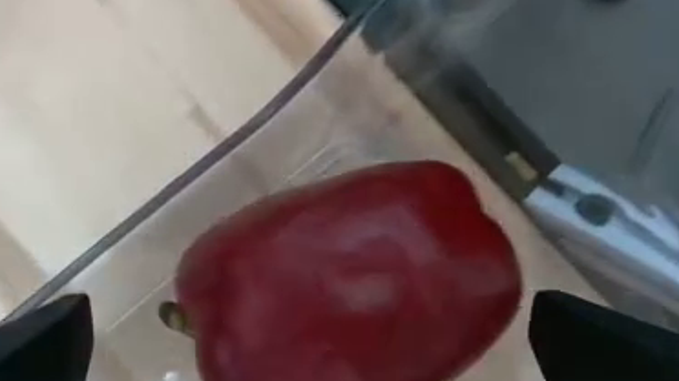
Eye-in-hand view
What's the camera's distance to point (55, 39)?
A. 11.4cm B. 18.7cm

B.

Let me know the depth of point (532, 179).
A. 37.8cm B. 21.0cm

B.

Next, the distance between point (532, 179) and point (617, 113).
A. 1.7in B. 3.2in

A.

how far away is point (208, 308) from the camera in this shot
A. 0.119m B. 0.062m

A.

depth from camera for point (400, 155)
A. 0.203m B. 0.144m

A.

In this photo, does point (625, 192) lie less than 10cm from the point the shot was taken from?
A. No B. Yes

A.

